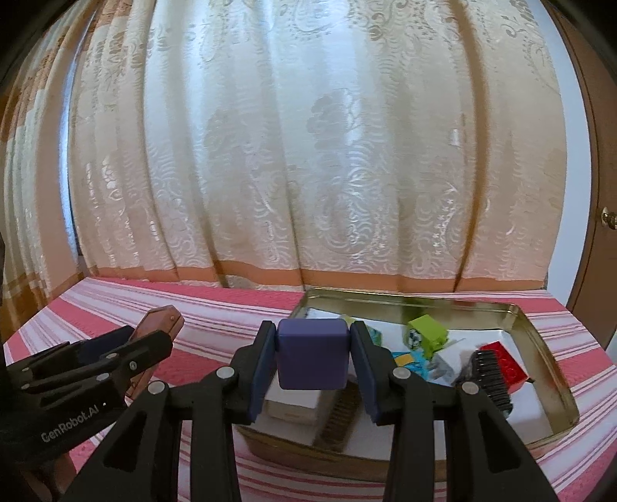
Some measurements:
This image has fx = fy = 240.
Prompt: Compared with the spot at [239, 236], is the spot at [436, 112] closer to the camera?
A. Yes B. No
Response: A

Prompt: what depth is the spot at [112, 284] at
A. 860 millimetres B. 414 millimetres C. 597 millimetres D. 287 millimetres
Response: B

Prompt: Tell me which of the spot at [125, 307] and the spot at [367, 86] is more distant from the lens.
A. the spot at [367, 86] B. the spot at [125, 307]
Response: B

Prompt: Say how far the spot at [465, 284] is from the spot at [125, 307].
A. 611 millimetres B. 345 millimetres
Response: A

